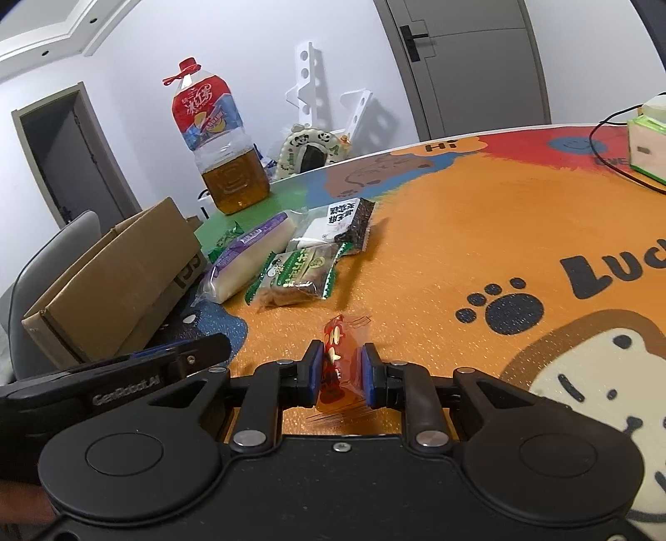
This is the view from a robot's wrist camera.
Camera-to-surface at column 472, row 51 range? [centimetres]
approximately 129.7 centimeters

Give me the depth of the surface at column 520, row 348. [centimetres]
approximately 13.9 centimeters

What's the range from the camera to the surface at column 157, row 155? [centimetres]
approximately 212.8 centimeters

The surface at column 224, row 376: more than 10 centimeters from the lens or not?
no

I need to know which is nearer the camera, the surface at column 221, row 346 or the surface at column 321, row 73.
the surface at column 221, row 346

